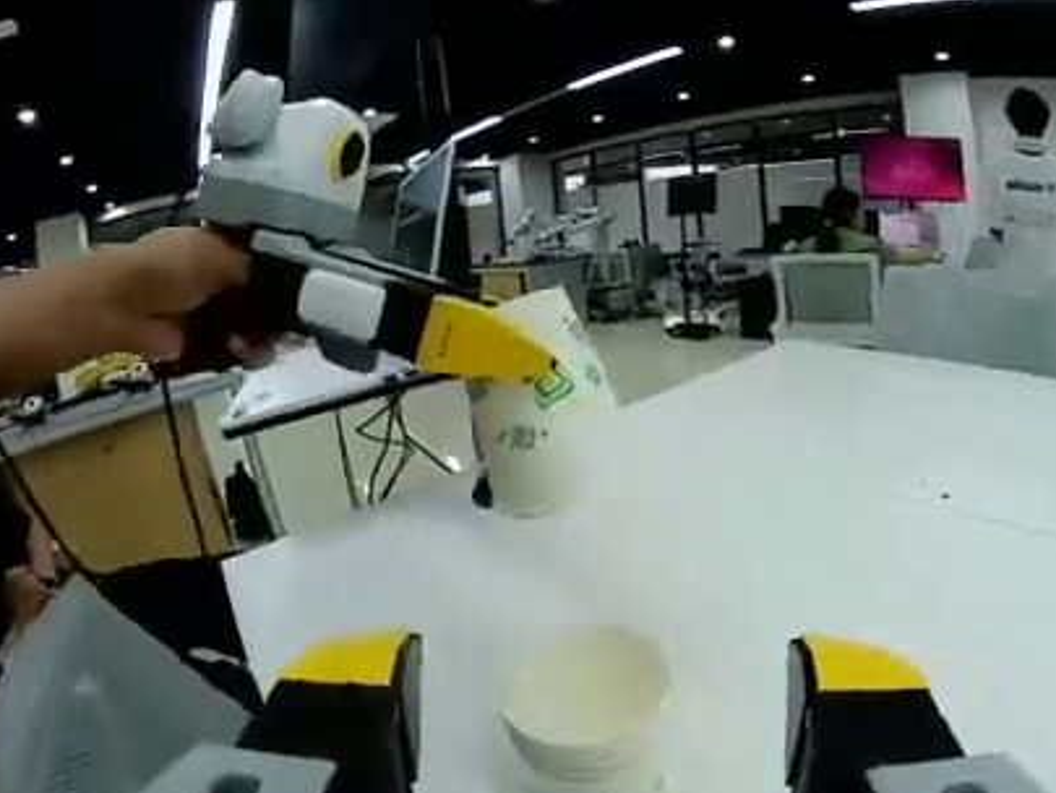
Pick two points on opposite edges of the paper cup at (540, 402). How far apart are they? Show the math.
Real size ≈ 5.5 cm
Edge pixels: (474, 425), (605, 381)
Size in pixels = √((605 − 474)² + (425 − 381)²) = 138 px
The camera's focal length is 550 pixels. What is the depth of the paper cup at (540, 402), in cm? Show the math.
Depth = focal length × real size / size in pixels = 550 × 5.5 / 138 = 21.9 cm
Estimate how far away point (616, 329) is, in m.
5.321
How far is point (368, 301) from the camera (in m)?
0.187
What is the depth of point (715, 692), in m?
0.305
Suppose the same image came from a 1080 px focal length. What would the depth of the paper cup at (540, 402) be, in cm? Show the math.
Depth = focal length × real size / size in pixels = 1080 × 5.5 / 138 = 43.0 cm
